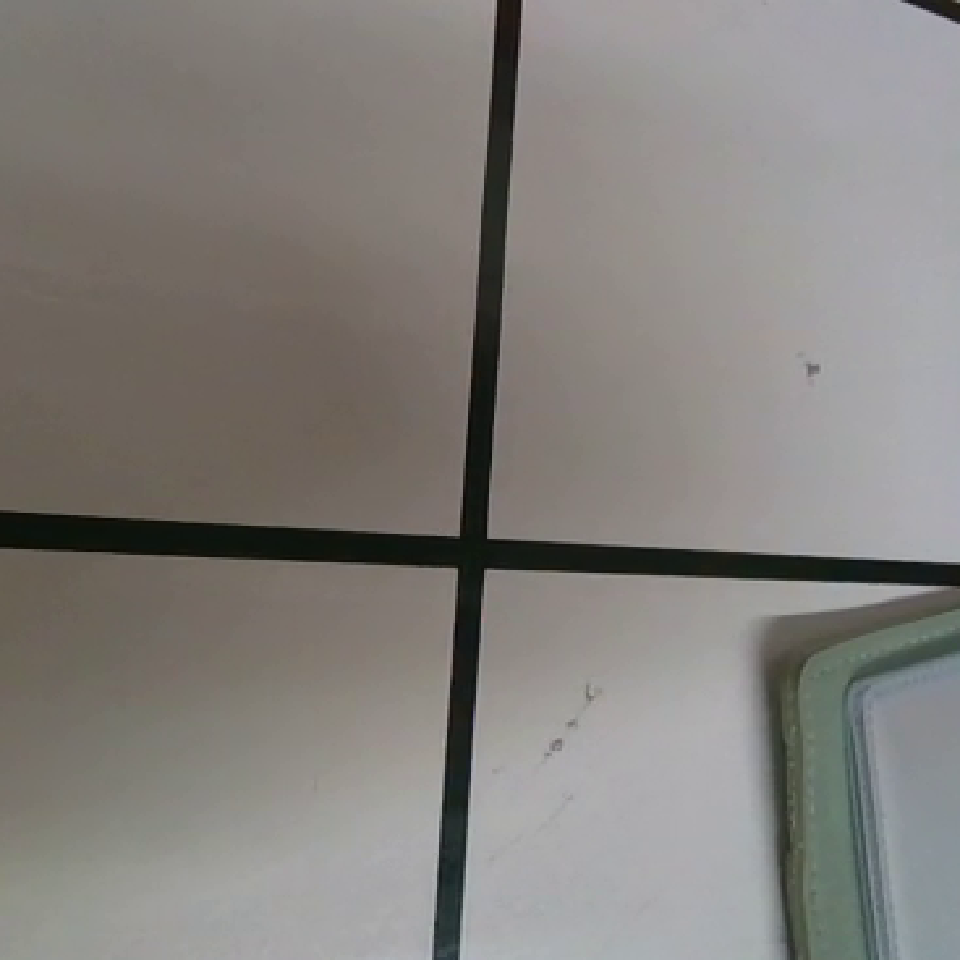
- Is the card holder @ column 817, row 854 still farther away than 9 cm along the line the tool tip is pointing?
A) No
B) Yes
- A
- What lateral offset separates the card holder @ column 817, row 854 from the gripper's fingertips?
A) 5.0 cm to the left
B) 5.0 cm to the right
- B
